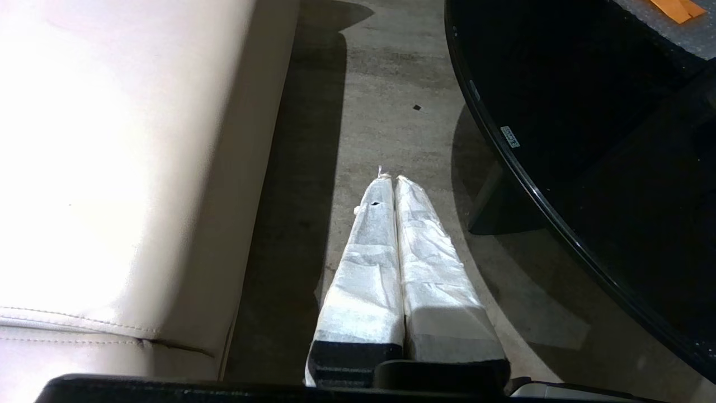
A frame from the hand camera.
the surface at (581, 183)/the surface at (306, 267) closer to camera = the surface at (581, 183)
viewer distance to the surface at (376, 42) = 1052 mm
extra depth of the surface at (269, 206) over the surface at (235, 38) = 387 mm
the surface at (187, 93) observed depth = 350 mm
the surface at (596, 165) distance from viewpoint = 358 mm
